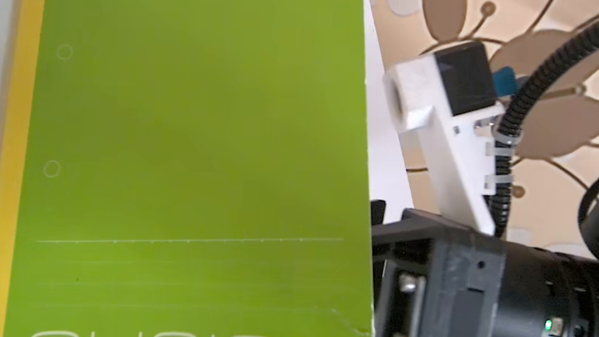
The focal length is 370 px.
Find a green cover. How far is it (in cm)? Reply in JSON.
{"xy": [193, 241], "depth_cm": 13.6}
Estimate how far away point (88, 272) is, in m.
0.139
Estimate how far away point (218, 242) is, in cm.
13.5
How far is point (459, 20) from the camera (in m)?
0.490
